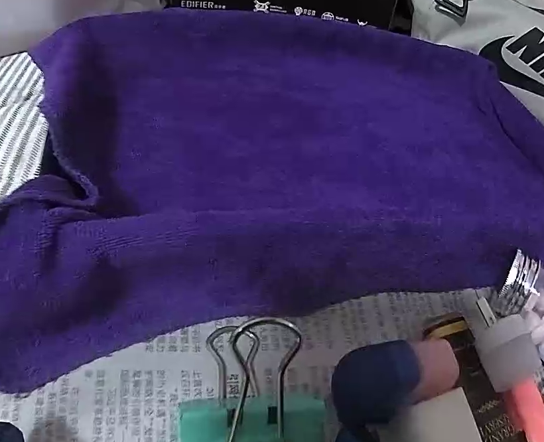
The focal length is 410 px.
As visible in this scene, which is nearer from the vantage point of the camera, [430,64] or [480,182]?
[480,182]

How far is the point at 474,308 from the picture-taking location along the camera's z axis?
6.70 inches

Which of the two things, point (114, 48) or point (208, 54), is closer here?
point (114, 48)

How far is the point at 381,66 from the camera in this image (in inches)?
12.17

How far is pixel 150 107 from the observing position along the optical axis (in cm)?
21.7

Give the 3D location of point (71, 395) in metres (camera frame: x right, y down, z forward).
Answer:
(-0.063, 0.054, 0.108)

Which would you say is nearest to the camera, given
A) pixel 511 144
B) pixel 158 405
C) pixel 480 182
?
pixel 158 405

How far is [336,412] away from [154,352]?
0.065 meters

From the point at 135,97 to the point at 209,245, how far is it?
0.142m

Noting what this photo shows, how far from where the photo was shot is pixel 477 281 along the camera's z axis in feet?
0.569

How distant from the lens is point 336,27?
28.9 centimetres

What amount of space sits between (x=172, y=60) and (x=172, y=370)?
8.09 inches

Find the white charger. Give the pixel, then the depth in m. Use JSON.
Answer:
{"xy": [445, 441], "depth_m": 0.100}

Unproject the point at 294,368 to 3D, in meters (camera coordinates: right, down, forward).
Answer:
(0.009, 0.049, 0.133)

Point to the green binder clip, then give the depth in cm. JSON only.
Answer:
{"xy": [249, 441], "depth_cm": 10.0}

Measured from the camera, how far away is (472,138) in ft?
0.903

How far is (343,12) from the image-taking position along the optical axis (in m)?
0.360

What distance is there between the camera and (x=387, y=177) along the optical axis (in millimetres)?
211

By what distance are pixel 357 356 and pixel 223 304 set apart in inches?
1.91
